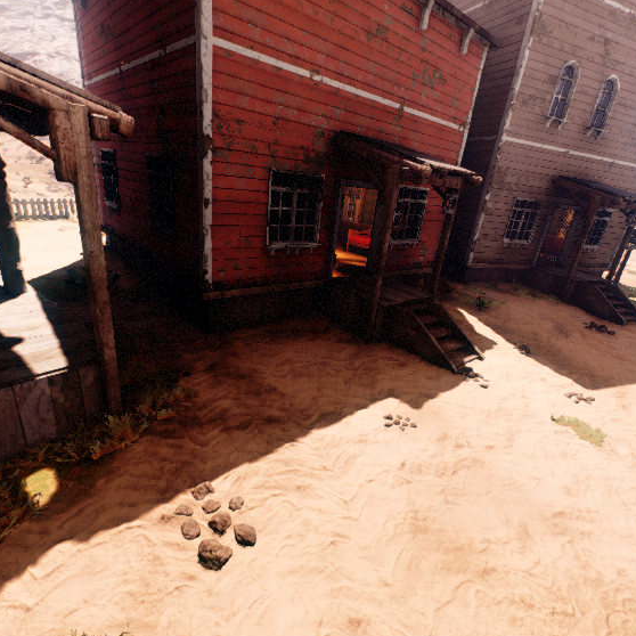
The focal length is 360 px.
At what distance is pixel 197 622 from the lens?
2.73 metres

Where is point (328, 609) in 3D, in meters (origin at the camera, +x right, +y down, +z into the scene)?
(0.09, 2.40, 2.89)

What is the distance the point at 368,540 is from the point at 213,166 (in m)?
6.07

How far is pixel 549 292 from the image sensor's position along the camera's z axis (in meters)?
13.3

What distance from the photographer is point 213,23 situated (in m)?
5.74

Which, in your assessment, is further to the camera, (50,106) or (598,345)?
(598,345)

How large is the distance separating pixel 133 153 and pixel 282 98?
166 inches

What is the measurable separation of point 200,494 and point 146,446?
43.9 inches

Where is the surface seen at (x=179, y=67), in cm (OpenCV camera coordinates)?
(-234, -421, 639)

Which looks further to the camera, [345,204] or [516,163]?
[345,204]

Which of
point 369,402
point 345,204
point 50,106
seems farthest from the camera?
point 345,204

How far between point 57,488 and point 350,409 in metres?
3.70

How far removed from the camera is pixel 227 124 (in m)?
6.34

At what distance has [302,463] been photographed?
14.3 ft

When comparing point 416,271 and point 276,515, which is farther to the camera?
point 416,271

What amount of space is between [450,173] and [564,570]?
7318 mm

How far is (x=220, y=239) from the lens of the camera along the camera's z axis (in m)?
6.95

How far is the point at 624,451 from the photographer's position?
525 centimetres

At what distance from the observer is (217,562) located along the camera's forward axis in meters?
3.13

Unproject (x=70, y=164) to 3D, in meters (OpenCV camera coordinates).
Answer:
(-2.35, -1.45, 3.56)

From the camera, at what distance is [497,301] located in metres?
11.2

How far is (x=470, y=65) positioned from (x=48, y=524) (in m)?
12.7

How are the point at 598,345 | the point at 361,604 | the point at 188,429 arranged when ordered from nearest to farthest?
the point at 361,604, the point at 188,429, the point at 598,345
